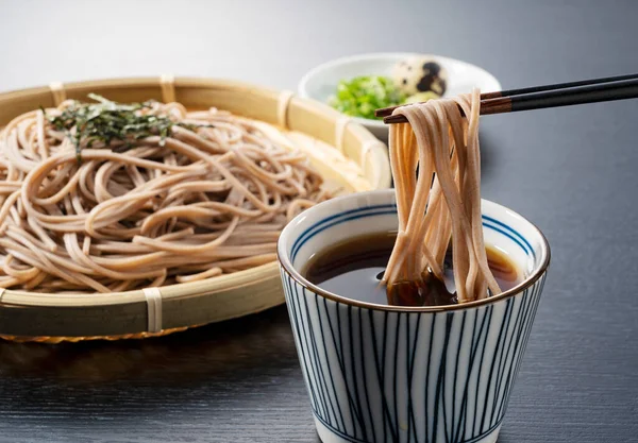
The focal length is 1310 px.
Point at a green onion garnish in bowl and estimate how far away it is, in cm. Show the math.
Location: (365, 96)
Endpoints: (329, 100), (402, 92)
Size in the image = sqrt((402 - 329)^2 + (100 - 92)^2) = 73 px
Real size: about 3.7 cm
Distance = focal length * real size / size in the image = 1310 * 3.7 / 73 = 66.4 cm
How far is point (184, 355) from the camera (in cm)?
44.6
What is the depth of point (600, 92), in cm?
35.9
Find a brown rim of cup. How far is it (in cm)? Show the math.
Location: (423, 308)
Endpoints: (298, 283), (547, 270)
Size in the image = sqrt((547 - 298)^2 + (283 - 270)^2) = 249 px
Real size: about 6.8 cm
Distance = focal length * real size / size in the image = 1310 * 6.8 / 249 = 35.8 cm
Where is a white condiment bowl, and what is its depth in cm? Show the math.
Location: (384, 67)
Endpoints: (299, 82), (492, 75)
Size in the image = sqrt((492 - 299)^2 + (82 - 75)^2) = 193 px
Real size: about 10.2 cm
Distance = focal length * real size / size in the image = 1310 * 10.2 / 193 = 69.2 cm
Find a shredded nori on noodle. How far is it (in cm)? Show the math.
Location: (112, 123)
Endpoints: (46, 117), (212, 125)
Size in the image = sqrt((212 - 46)^2 + (125 - 117)^2) = 166 px
Real size: about 6.6 cm
Distance = focal length * real size / size in the image = 1310 * 6.6 / 166 = 52.1 cm
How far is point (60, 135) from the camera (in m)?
0.528
